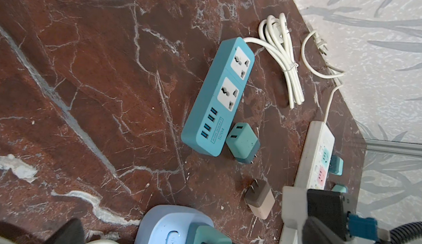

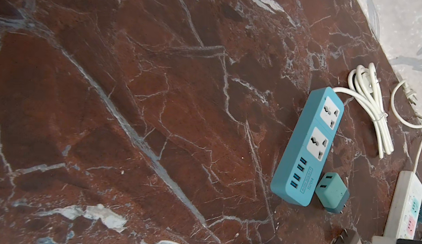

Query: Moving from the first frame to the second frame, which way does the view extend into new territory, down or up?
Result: up
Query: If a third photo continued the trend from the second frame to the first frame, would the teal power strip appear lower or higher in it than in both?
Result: higher
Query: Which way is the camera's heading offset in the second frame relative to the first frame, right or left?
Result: left
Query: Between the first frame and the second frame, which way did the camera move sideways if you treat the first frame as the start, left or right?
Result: left
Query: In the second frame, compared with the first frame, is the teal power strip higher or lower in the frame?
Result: lower
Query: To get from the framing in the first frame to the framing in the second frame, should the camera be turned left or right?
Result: left
